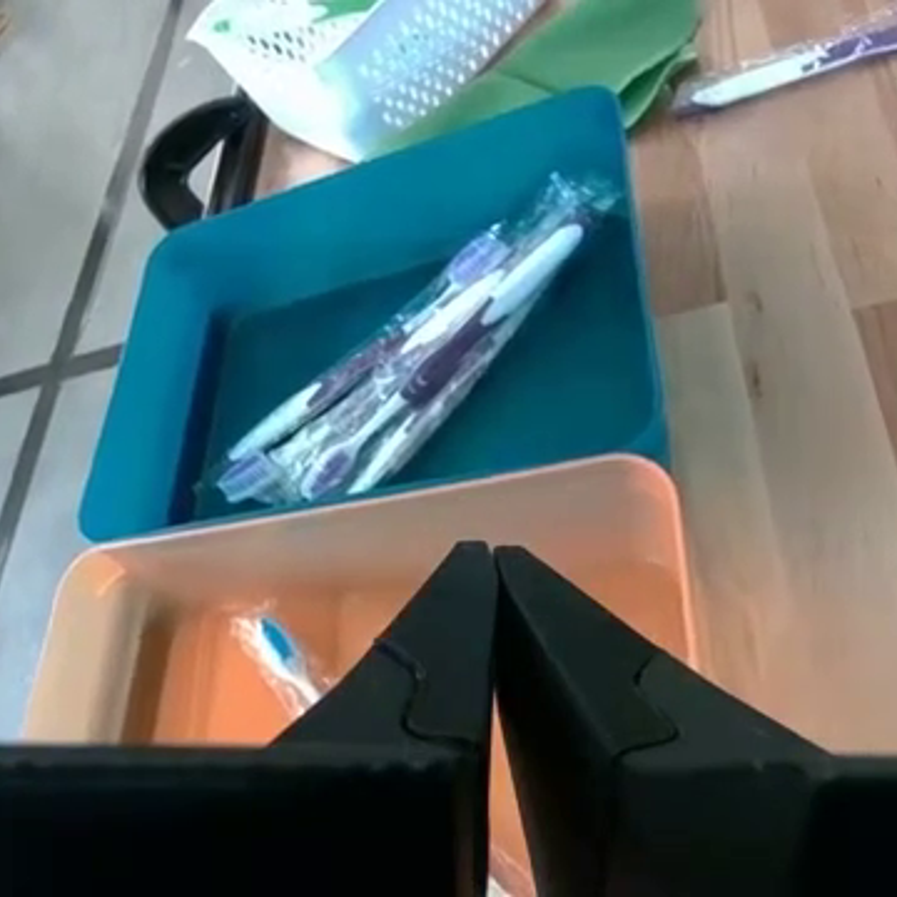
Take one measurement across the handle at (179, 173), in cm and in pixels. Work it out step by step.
Physical size: about 9.4 cm
Endpoints: (156, 217), (222, 97)
Apparent size = sqrt((222 - 156)^2 + (217 - 97)^2) = 137 px
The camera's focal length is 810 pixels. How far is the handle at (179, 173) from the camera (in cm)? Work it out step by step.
Depth = focal length * physical size / apparent size = 810 * 9.4 / 137 = 55.6 cm
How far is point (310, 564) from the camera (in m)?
0.334
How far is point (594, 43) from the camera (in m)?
0.450
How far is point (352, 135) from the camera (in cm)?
47.0
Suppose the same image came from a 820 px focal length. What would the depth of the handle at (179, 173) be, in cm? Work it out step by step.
Depth = focal length * physical size / apparent size = 820 * 9.4 / 137 = 56.3 cm
